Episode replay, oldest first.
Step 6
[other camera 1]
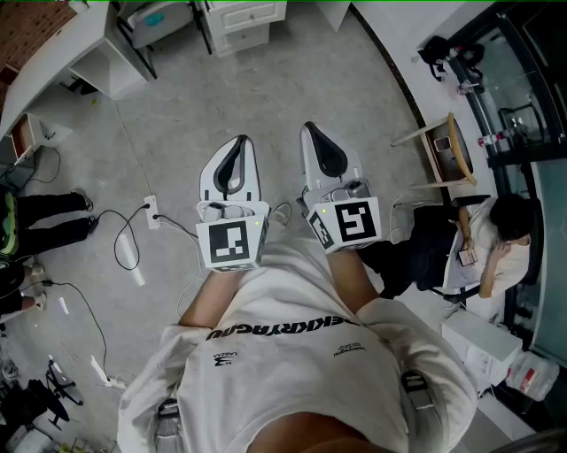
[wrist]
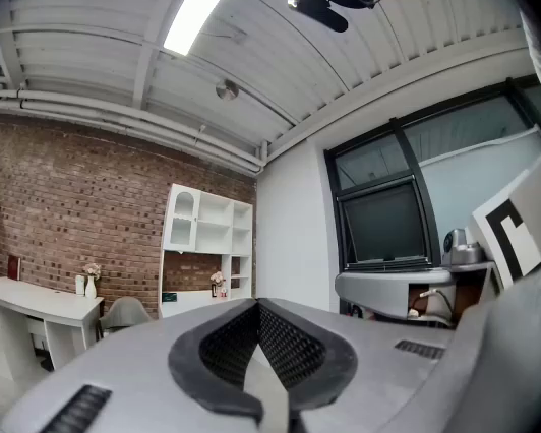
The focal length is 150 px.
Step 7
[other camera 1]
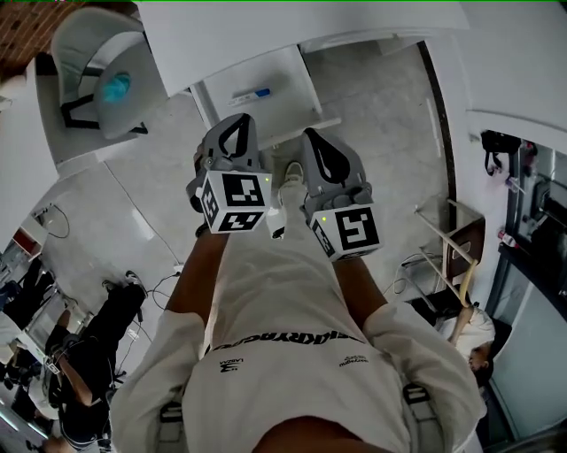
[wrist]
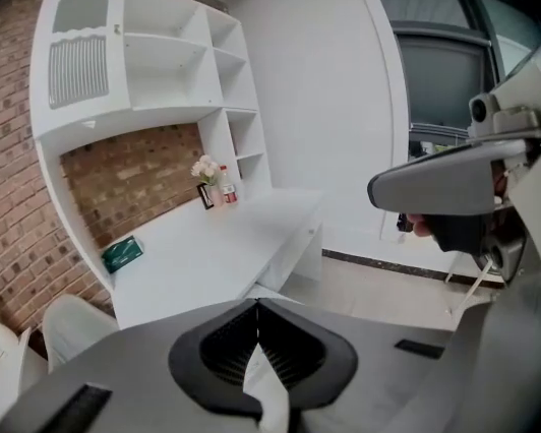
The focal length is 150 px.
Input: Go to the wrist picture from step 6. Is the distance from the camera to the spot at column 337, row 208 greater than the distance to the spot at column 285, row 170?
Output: nope
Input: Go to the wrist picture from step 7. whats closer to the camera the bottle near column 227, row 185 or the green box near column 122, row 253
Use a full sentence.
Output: In the depth comparison of the bottle near column 227, row 185 and the green box near column 122, row 253, the closer one is the green box.
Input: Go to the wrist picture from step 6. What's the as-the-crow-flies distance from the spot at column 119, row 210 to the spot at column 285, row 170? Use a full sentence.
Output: The Euclidean distance from the spot at column 119, row 210 to the spot at column 285, row 170 measures 2.12 m.
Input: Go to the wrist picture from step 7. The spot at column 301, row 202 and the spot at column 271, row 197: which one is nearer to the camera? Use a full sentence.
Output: Comparing the spot at column 301, row 202 and the spot at column 271, row 197, the smaller distance from the camera belongs to the spot at column 301, row 202.
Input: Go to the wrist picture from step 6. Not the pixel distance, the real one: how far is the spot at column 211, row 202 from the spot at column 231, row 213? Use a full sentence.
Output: From the spot at column 211, row 202 to the spot at column 231, row 213 it is 0.31 m.
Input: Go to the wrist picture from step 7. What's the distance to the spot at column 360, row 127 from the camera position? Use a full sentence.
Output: The camera sees the spot at column 360, row 127 at a depth of 0.83 m.
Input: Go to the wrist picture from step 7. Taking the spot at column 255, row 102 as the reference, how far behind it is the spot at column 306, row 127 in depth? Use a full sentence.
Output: Along the optical axis, the spot at column 306, row 127 is offset behind the spot at column 255, row 102 by 0.20 m.
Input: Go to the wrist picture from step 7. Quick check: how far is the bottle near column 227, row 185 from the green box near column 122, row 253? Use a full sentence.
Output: From the bottle near column 227, row 185 to the green box near column 122, row 253 it is 0.57 m.
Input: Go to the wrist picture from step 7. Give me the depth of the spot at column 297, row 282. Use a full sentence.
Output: The scene depth at the spot at column 297, row 282 is 1.21 m.
